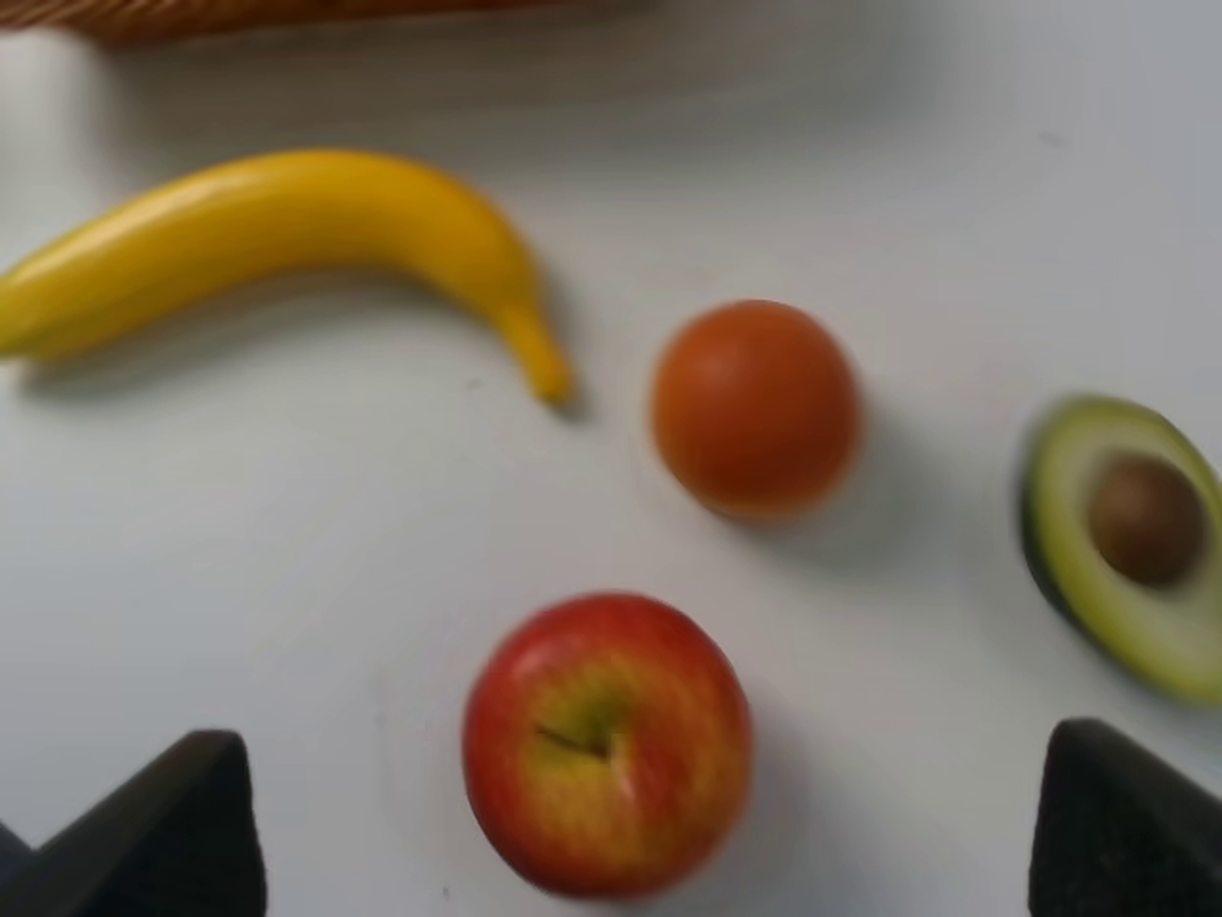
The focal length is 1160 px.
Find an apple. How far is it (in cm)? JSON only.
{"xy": [608, 717], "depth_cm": 29.4}
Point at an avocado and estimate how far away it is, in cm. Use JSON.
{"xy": [1117, 495], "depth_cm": 34.0}
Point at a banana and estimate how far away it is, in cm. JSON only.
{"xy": [222, 228], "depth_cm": 38.2}
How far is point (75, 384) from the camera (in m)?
0.405
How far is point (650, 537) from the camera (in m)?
0.390
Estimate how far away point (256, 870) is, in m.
0.119
